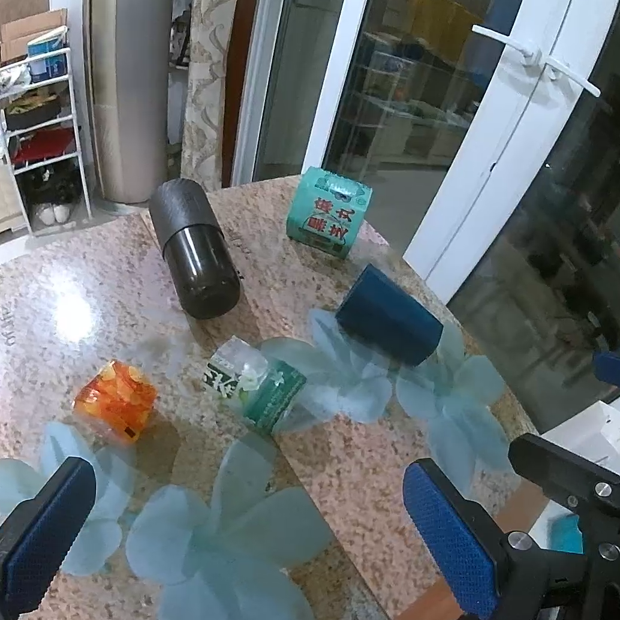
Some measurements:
Question: The black cylinder seen at x=194, y=250: how wide?
Answer: 2.7 in

Question: How far is the black cylinder seen at x=194, y=250 from where the picture was taken?
Answer: 14.6 in

Question: Checking: how far is the teal packet seen at x=327, y=210 from my camera right now?
Answer: 16.8 in

